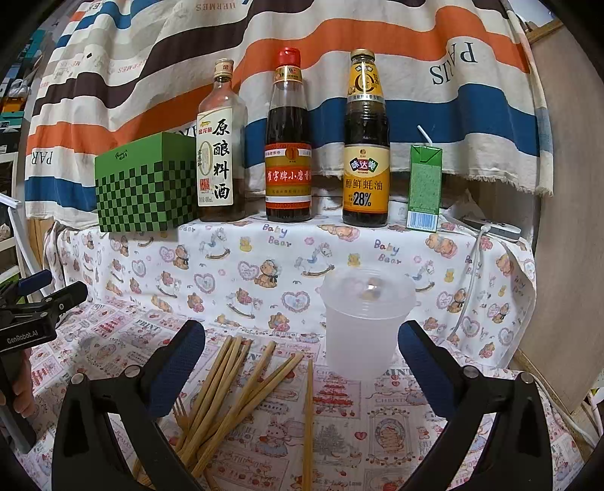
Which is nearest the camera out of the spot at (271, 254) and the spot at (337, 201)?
The spot at (271, 254) is closest.

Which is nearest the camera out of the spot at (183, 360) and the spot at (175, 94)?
The spot at (183, 360) is closest.

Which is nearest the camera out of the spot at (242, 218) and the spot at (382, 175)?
The spot at (382, 175) is closest.

